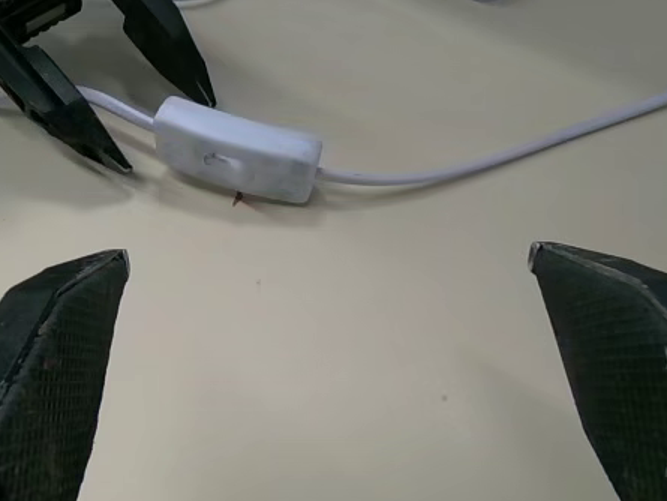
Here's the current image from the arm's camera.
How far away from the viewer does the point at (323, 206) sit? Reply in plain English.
21.9 cm from the camera.
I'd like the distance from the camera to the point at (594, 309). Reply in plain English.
Maybe 8.8 cm.
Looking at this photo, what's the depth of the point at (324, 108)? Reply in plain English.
About 24.5 cm.
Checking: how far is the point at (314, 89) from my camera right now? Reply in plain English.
The depth is 25.1 cm.
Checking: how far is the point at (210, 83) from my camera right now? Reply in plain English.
It's about 23.5 cm away.
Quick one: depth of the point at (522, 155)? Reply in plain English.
23.3 cm or so.
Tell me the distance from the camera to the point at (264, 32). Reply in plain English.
Around 27.3 cm.
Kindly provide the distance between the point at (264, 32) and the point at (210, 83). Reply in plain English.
Estimated: 5.4 cm.
